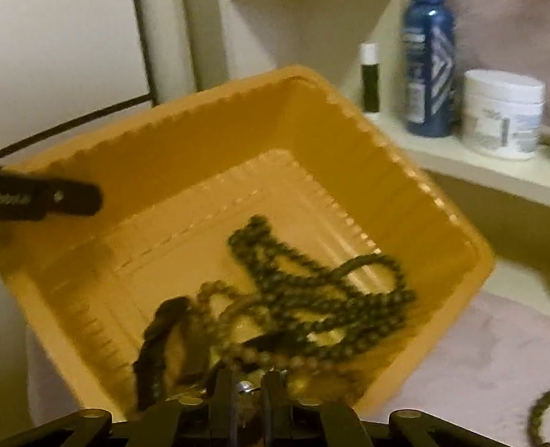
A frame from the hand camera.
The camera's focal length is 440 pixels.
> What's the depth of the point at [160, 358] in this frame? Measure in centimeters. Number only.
20.2
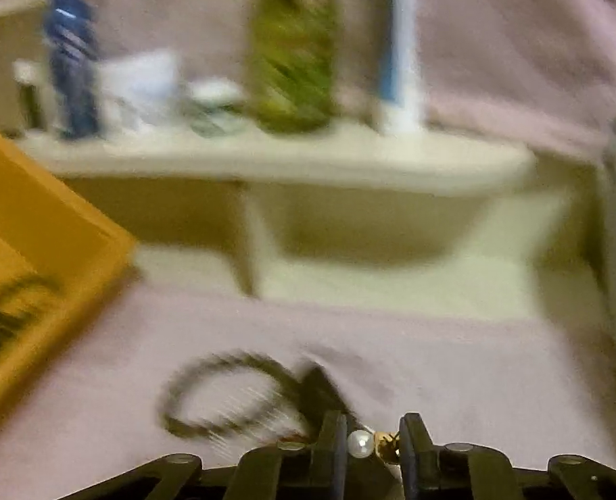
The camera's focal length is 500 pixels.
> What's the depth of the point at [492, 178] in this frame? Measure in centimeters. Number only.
26.5
